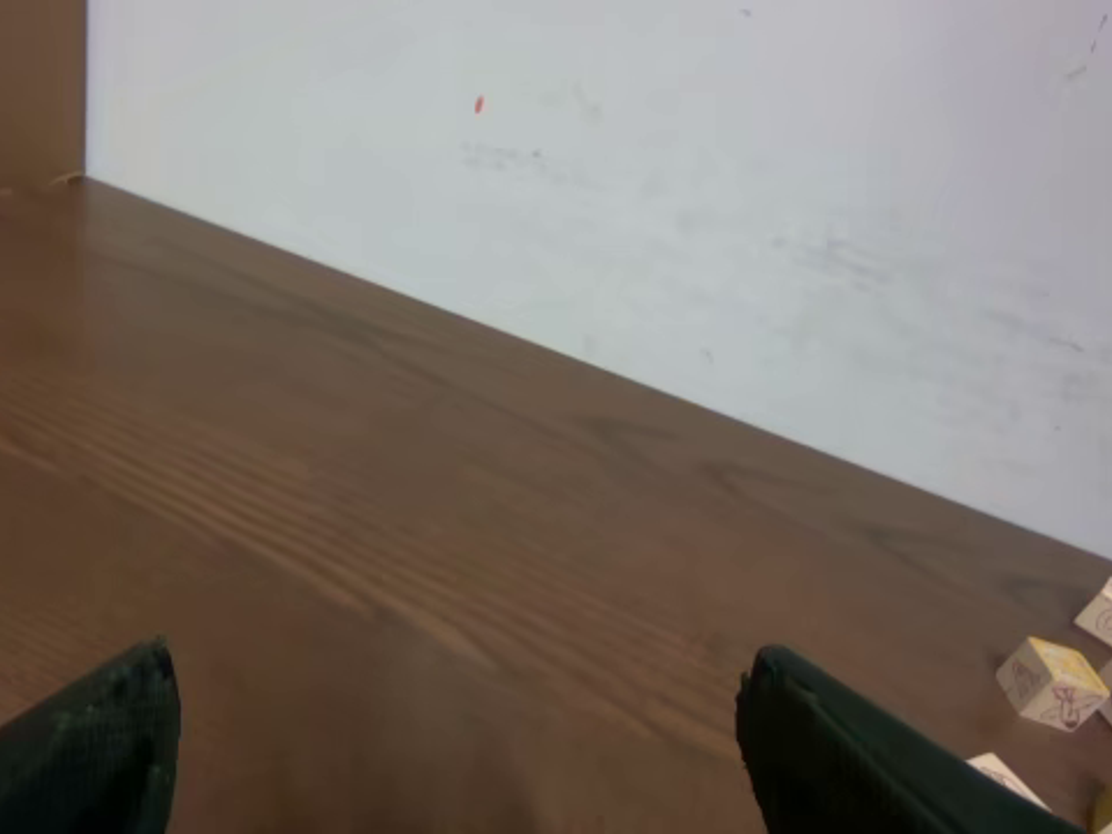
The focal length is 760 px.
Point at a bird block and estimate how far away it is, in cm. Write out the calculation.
Position in the image: (1055, 691)
Edge pixels: (1021, 715), (1081, 654)
Size in pixels = √((1081 - 1021)² + (715 - 654)²) = 86 px
Physical size ≈ 4.4 cm
Depth = focal length × physical size / size in pixels = 760 × 4.4 / 86 = 38.9 cm
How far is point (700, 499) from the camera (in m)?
0.487
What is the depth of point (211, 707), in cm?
27.5
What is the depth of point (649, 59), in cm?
52.0
